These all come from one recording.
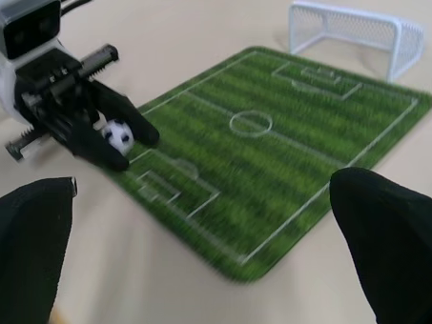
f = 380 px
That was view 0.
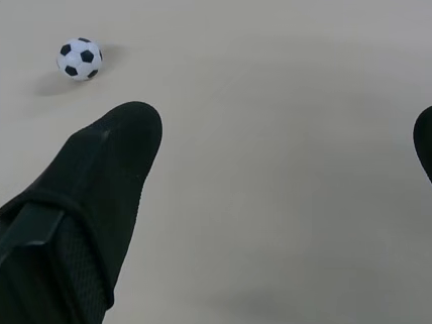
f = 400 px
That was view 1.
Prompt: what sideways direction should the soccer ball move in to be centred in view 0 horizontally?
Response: right

